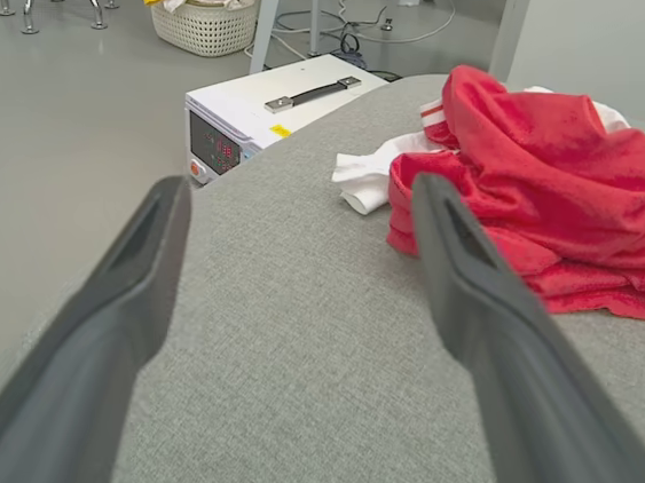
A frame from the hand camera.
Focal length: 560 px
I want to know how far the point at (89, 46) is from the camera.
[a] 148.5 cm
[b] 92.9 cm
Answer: a
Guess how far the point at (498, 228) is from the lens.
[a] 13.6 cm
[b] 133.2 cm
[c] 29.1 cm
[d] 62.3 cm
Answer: c
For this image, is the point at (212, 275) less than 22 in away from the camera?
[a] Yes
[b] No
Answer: a
